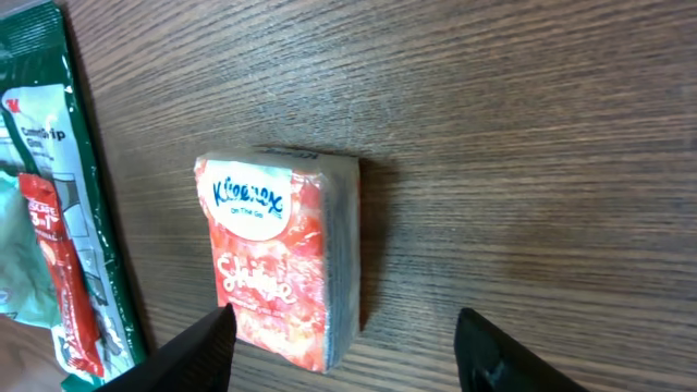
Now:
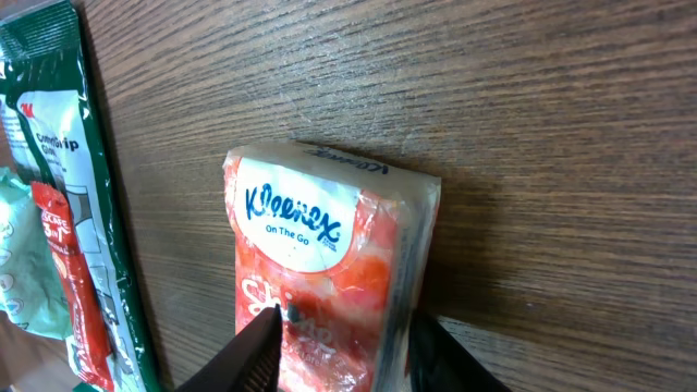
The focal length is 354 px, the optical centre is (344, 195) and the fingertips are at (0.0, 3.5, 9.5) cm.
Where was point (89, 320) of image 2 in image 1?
[78, 305]
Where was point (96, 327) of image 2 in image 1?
[85, 311]
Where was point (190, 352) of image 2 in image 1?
[177, 326]
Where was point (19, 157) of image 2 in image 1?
[2, 153]
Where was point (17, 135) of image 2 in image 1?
[1, 132]
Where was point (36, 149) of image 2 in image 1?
[21, 144]
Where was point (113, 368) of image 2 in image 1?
[103, 352]
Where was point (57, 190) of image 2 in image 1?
[44, 179]
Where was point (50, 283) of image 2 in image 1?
[37, 275]
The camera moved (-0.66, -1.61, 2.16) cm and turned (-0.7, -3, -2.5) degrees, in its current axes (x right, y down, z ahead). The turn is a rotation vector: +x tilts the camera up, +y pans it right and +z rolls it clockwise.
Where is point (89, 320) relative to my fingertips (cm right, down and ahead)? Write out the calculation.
In image 1: (78, 305)
Lens distortion: small
Corrected for the turn = (78, 305) rotated by (0.7, 3, 2.5) degrees = (103, 286)
Disparity in y = 286 - 320 = -34 px
Pixels from centre = 286 - 195 = 91 px
Depth = (focal length × move down - pixels from centre × move ahead) / disparity = (354 × (-1.61) - 91 × 2.16) / (-34) = (-569.94 - 196.56) / (-34) = -766.5 / (-34) = 22.5 cm
Right of the camera ≈ -16.4 cm
Down from the camera ≈ 8.1 cm
From the fingertips = (right, down, depth) - fingertips = (-16.4, 8.1, 22.5) - (0.0, 3.5, 9.5) = (-16.4, 4.6, 13.0) cm
Is that point where the fingertips would close? no
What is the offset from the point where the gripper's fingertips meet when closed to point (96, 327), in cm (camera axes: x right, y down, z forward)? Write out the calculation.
In image 1: (85, 311)
Lens distortion: small
Corrected for the turn = (85, 311) rotated by (0.7, 3, 2.5) degrees = (109, 292)
Disparity in y = 292 - 327 = -35 px
Pixels from centre = 292 - 195 = 97 px
Depth = (focal length × move down - pixels from centre × move ahead) / disparity = (354 × (-1.61) - 97 × 2.16) / (-35) = (-569.94 - 209.52) / (-35) = -779.46 / (-35) = 22.3 cm
Right of the camera ≈ -15.9 cm
Down from the camera ≈ 8.4 cm
From the fingertips = (right, down, depth) - fingertips = (-15.9, 8.4, 22.3) - (0.0, 3.5, 9.5) = (-15.9, 4.9, 12.8) cm
Is that point where the fingertips would close? no
